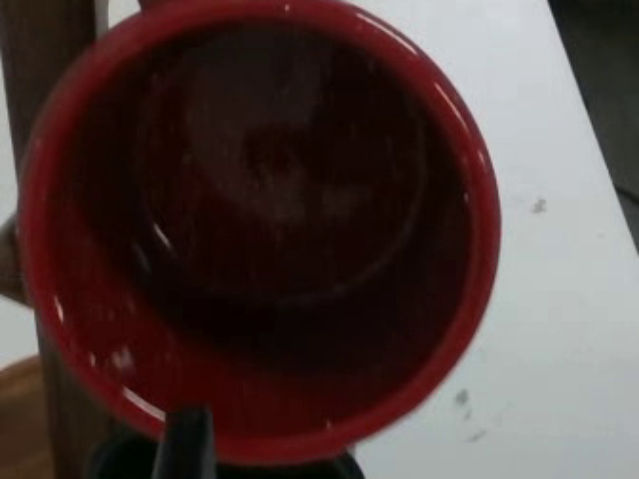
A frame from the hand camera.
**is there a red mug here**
yes

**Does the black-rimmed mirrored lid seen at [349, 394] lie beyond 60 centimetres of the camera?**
not in this picture

